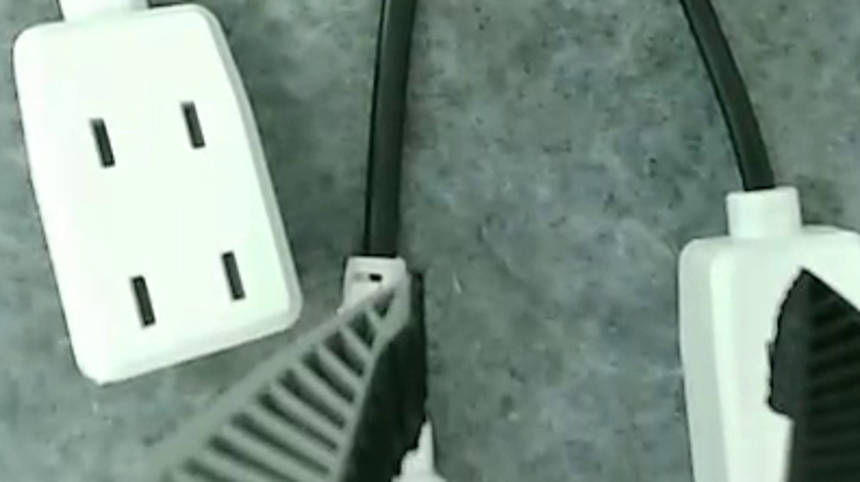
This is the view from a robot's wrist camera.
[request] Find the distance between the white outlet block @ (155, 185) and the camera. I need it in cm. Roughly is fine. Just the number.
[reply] 13
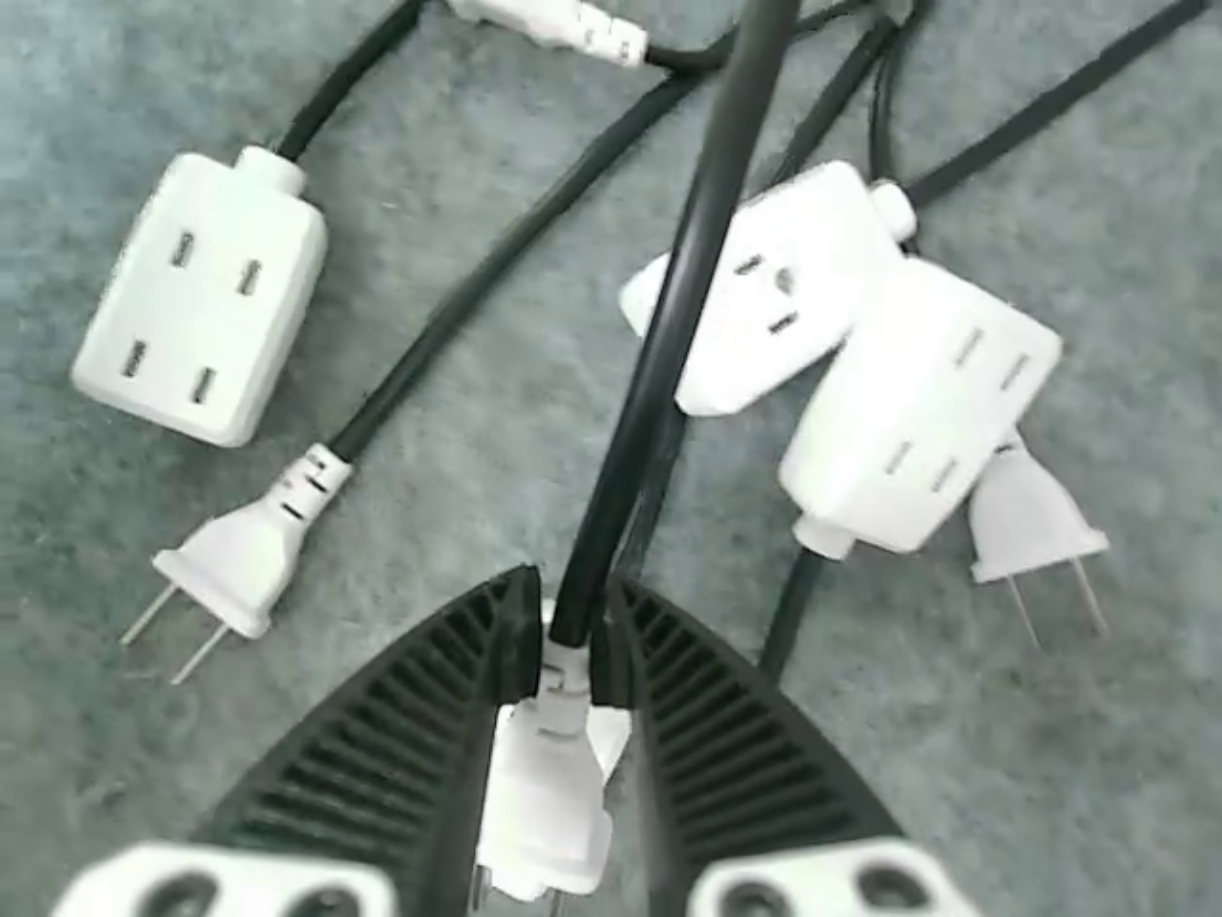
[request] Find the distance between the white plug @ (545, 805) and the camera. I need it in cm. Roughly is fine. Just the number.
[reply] 13
